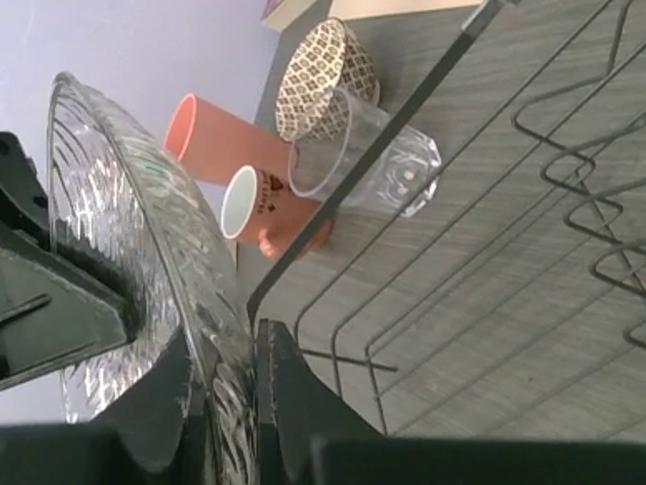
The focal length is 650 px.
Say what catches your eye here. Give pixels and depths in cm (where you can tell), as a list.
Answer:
- smaller pink cup [275, 209]: 56.4 cm
- clear drinking glass [402, 180]
- plate [134, 217]

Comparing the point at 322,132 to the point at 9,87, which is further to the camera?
the point at 9,87

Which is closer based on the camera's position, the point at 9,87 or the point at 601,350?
the point at 601,350

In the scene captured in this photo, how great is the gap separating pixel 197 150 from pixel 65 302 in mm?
450

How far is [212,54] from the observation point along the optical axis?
2.769ft

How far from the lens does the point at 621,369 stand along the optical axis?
0.332 meters

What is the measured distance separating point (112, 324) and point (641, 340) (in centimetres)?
25.6

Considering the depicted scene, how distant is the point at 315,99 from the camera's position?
2.112 ft

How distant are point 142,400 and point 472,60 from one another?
18.03 inches

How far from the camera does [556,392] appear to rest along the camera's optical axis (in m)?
0.357

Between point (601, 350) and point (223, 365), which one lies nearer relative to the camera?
point (223, 365)

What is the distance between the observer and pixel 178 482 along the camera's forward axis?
61 mm

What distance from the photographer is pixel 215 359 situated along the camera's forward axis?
0.370 feet

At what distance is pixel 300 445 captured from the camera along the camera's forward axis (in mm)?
73

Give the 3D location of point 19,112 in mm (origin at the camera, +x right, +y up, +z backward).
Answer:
(-363, 155, -743)

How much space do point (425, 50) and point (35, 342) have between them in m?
0.432

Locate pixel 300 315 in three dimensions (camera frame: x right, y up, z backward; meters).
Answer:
(-0.022, -0.067, -0.599)

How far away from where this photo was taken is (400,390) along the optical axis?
46.5 cm
